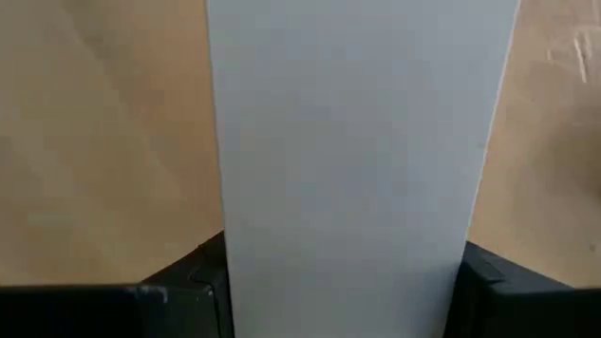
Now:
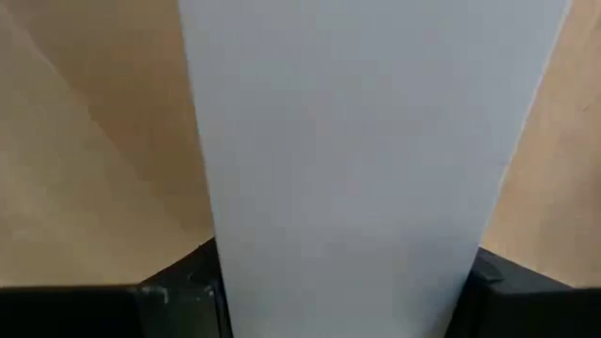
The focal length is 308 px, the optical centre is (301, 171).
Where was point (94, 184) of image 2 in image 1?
[113, 162]
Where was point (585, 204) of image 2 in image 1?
[538, 170]
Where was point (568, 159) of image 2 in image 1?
[516, 128]
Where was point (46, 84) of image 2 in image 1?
[82, 69]
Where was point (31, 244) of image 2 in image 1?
[45, 227]
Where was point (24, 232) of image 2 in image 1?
[40, 213]
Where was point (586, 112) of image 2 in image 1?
[521, 87]
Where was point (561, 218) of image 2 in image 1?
[521, 184]
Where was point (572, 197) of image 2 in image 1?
[526, 163]
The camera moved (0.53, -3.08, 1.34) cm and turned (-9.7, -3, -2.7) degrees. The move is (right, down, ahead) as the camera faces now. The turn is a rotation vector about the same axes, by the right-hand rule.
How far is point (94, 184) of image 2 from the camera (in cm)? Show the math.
In image 1: (113, 162)
Lens distortion: small
Corrected for the turn = (113, 162) rotated by (9.7, 3, 2.7) degrees = (133, 102)
Parallax in y = 102 − 184 = -82 px
Pixels from centre = 102 − 171 = -69 px
Depth = (focal length × move down − pixels from centre × move ahead) / parallax = (308 × (-3.08) − (-69) × 1.34) / (-82) = (-948.64 − (-92.46)) / (-82) = -856.18 / (-82) = 10.4 cm
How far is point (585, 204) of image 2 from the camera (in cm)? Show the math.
In image 1: (538, 170)
Lens distortion: small
Corrected for the turn = (538, 170) rotated by (9.7, 3, 2.7) degrees = (569, 128)
Parallax in y = 128 − 204 = -76 px
Pixels from centre = 128 − 171 = -43 px
Depth = (focal length × move down − pixels from centre × move ahead) / parallax = (308 × (-3.08) − (-43) × 1.34) / (-76) = (-948.64 − (-57.62)) / (-76) = -891.02 / (-76) = 11.7 cm
